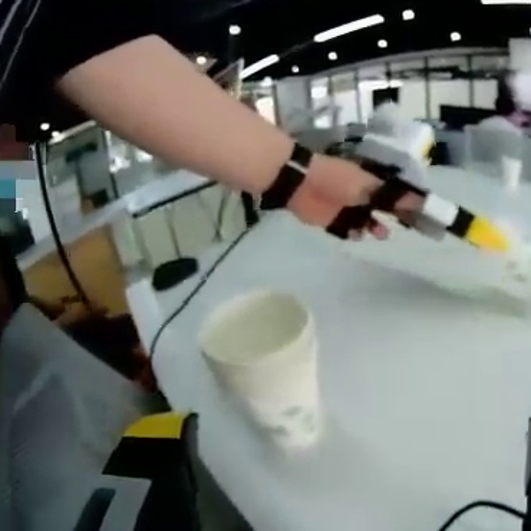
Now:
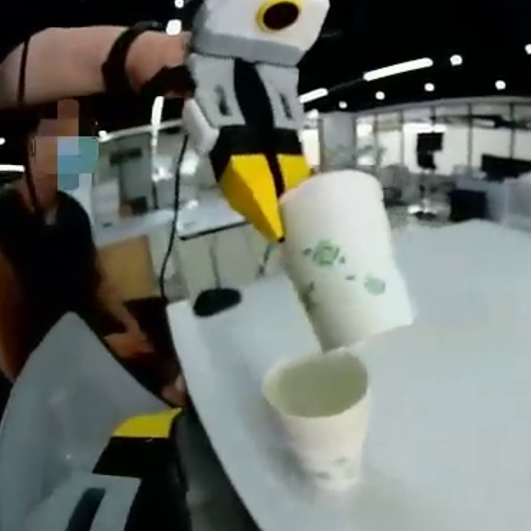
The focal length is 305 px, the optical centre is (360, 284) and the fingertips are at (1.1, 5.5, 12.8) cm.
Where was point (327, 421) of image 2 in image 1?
[265, 366]
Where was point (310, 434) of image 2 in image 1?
[254, 383]
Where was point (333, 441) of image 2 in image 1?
[279, 389]
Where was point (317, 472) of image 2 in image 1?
[273, 428]
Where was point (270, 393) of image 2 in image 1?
[205, 342]
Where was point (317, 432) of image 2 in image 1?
[258, 380]
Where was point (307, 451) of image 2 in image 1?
[254, 402]
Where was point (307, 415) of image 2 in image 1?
[243, 359]
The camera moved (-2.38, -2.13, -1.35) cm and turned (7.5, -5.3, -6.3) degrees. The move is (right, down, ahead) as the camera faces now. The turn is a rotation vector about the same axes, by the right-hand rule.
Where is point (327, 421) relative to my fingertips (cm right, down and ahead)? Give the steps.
Same point in image 1: (265, 366)
Lens distortion: too large to triangulate
Depth by eye ≈ 16.7 cm
Right of the camera ≈ -1.9 cm
Down from the camera ≈ 8.1 cm
Offset = (right, down, depth) − fingertips = (-1.9, 8.1, 16.7) − (1.1, 5.5, 12.8) = (-3.0, 2.6, 3.9) cm
Would closing now pinch that exact spot? no
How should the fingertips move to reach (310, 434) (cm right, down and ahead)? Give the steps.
Same point in image 1: (254, 383)
Lens distortion: too large to triangulate
Depth by eye ≈ 17.2 cm
Right of the camera ≈ -3.1 cm
Down from the camera ≈ 9.3 cm
Offset = (right, down, depth) − fingertips = (-3.1, 9.3, 17.2) − (1.1, 5.5, 12.8) = (-4.2, 3.8, 4.4) cm
Would closing now pinch that exact spot? no
